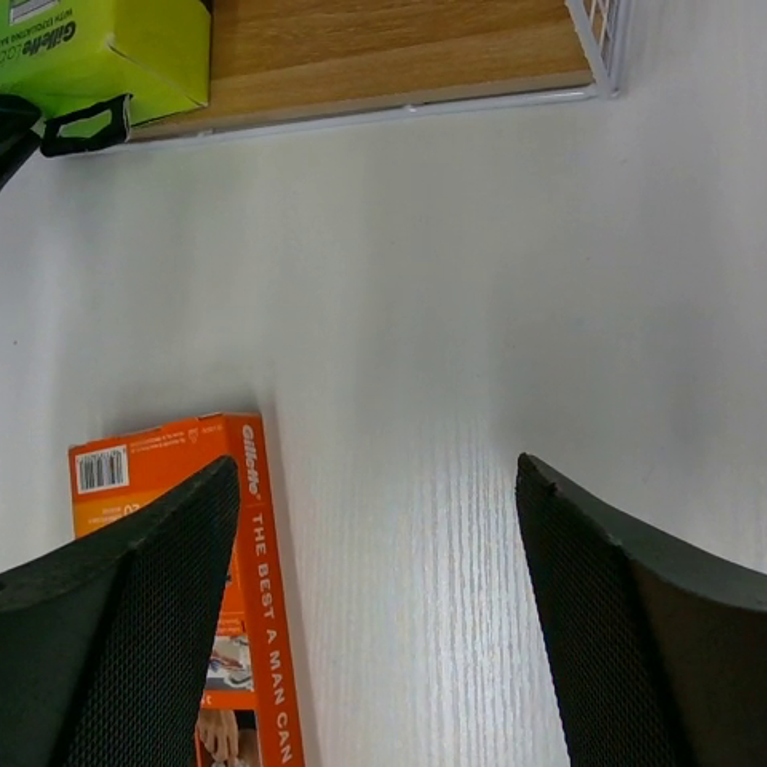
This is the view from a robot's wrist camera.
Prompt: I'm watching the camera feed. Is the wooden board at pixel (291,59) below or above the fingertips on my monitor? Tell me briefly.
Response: The wooden board at pixel (291,59) appears above the fingertips in the frame.

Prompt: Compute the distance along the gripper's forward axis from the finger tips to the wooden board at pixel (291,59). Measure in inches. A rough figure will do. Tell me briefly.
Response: Around 8 inches to go.

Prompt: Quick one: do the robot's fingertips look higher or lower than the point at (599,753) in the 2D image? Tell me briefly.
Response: In the 2D image, the robot's fingertips appear higher than the point at (599,753).

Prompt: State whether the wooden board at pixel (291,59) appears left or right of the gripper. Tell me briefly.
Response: Looks like left.

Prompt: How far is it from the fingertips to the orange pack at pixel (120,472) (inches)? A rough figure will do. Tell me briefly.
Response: Distance is 7 inches.

